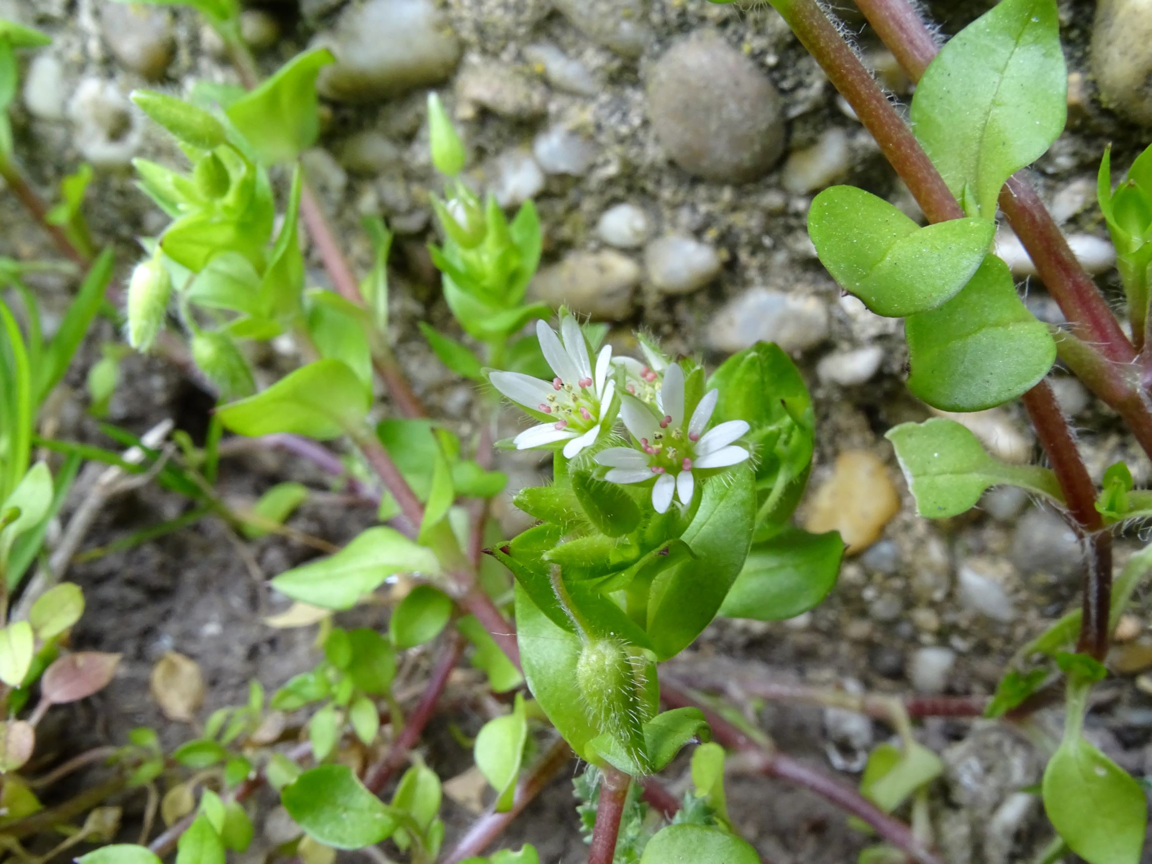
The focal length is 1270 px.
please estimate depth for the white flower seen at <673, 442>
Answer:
About 70 mm
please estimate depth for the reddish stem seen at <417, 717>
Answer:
About 97 mm
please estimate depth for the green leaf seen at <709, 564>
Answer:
About 71 mm
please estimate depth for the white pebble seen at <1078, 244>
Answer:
About 87 mm
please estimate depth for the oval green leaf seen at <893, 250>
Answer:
About 67 mm
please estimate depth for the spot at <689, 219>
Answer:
About 99 mm
